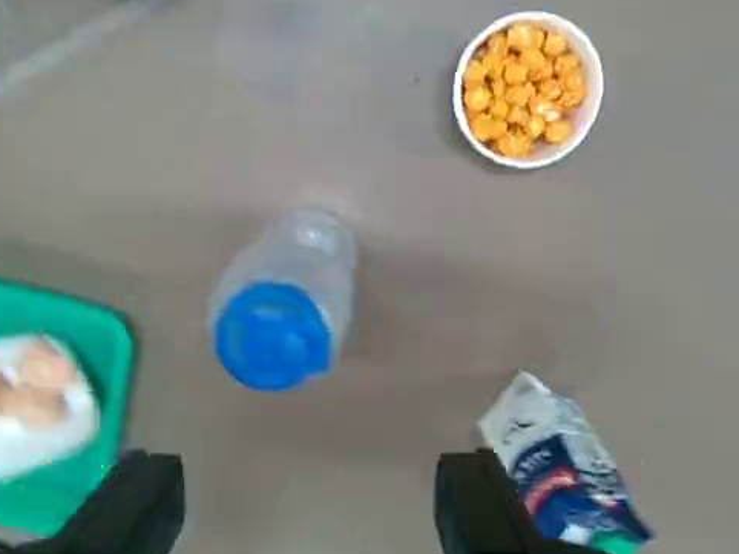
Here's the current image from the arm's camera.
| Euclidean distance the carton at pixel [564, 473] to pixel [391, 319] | 213 mm |
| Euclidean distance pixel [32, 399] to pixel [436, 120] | 467 mm |
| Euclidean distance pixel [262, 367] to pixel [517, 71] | 309 mm |
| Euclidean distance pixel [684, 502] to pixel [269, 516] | 443 mm |
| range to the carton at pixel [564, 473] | 445 mm |
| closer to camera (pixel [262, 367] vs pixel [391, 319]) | pixel [262, 367] |
